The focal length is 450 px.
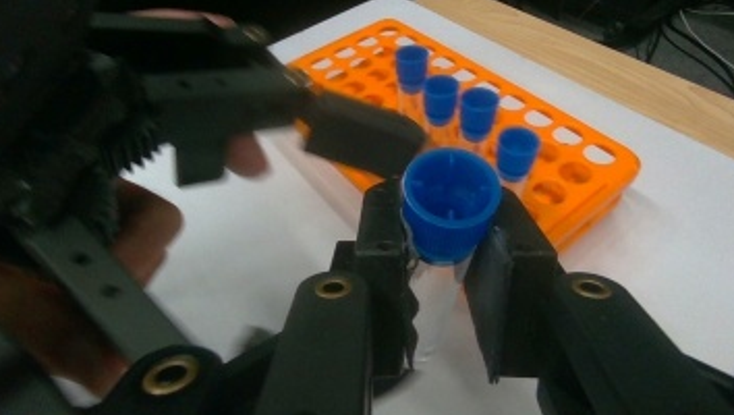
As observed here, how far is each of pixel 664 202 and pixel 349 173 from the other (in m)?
0.21

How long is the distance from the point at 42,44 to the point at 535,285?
121 mm

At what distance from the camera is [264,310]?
0.892 ft

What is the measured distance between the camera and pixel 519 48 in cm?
44.9

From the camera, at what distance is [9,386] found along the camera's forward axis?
0.08 meters

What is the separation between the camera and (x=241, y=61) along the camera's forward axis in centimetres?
14.6

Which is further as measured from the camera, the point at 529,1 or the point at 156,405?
the point at 529,1

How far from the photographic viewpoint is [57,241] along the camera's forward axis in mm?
99

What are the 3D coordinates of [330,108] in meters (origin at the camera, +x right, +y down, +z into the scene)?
(-0.011, -0.032, 0.144)

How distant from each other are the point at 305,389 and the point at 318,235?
25.3 cm

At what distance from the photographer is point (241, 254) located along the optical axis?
0.987ft

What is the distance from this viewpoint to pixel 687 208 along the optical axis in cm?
27.7

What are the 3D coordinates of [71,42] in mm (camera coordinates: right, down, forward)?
(-75, -42, 117)

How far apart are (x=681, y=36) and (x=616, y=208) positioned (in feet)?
5.23

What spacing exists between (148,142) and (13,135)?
0.03 meters

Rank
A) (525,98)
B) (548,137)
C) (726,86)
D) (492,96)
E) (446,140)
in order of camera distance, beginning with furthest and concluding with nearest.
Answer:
(726,86) > (525,98) > (548,137) > (446,140) > (492,96)

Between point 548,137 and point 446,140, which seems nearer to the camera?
point 446,140

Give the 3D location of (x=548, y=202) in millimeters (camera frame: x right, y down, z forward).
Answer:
(100, -3, 242)

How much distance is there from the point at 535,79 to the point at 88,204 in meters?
0.36

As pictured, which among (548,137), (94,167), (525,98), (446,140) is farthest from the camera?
(525,98)

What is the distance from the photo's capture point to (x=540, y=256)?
71mm

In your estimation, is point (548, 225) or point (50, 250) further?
point (548, 225)

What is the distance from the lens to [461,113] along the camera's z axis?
0.19m
